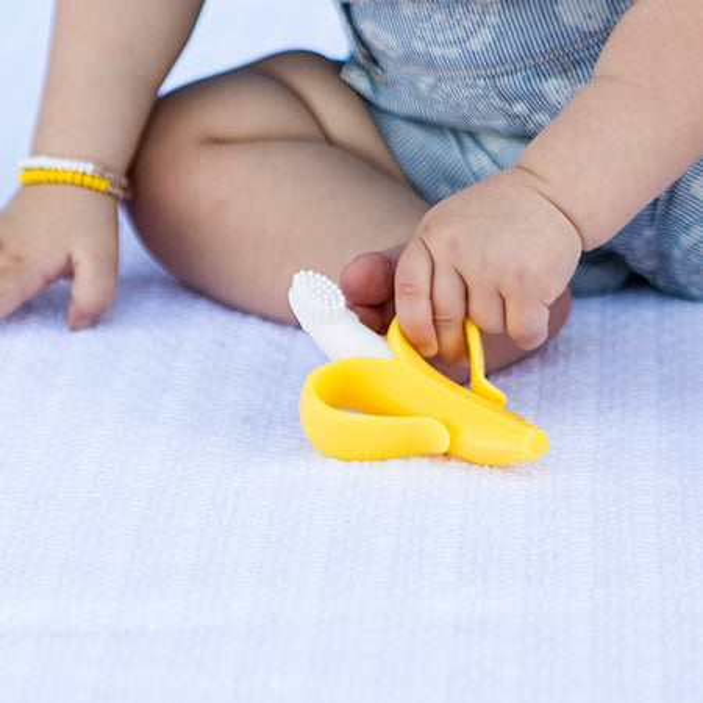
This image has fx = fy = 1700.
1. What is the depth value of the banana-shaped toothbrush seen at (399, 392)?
56.5 centimeters.
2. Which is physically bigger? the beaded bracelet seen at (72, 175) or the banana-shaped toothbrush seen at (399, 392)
The banana-shaped toothbrush.
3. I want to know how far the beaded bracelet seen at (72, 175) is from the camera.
69.6 centimeters.
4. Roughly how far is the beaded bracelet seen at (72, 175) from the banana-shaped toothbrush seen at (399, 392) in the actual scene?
20.3 centimeters.
